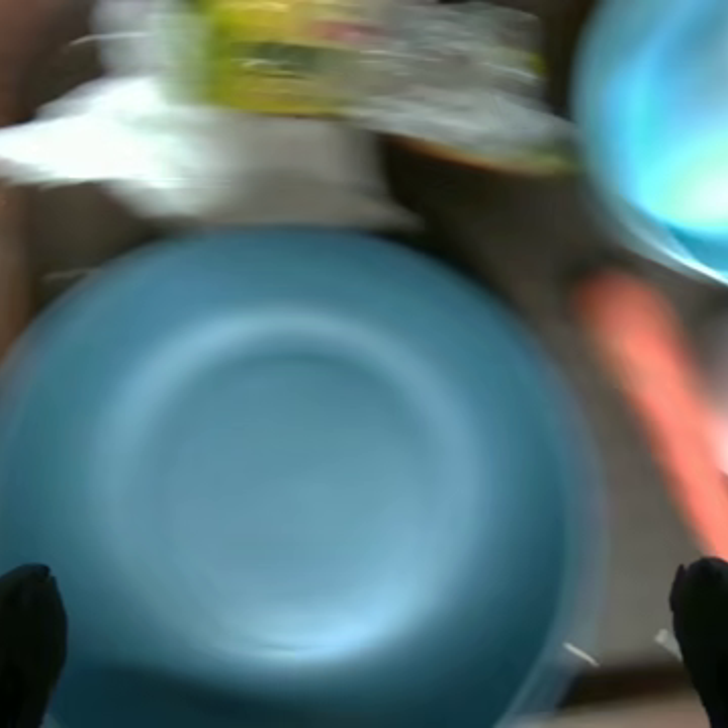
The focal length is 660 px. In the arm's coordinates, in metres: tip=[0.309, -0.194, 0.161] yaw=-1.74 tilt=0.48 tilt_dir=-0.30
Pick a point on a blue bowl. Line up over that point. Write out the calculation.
Blue bowl: at (276, 447)
Where the gripper would land: (333, 461)
Error right in the image ≈ -0.023 m
Error up in the image ≈ 0.005 m
Image right, in the arm's axes = (cos(yaw), sin(yaw)) = (cos(-1.74), sin(-1.74)) = (-0.168, -0.986)
Image up, in the arm's axes = (-sin(yaw), cos(yaw)) = (0.986, -0.168)
Move = error right × image right + error up × image up = -0.023 × (-0.168, -0.986) + 0.005 × (0.986, -0.168) = (0.009, 0.022) m
Goal = tip + move = (0.309, -0.194) + (0.009, 0.022) = (0.318, -0.172) m
Distance to move = √(0.009² + 0.022²) = 0.024 m
Lined up to begin with (within 0.02 m)? 0.024 ≥ 0.02, so no
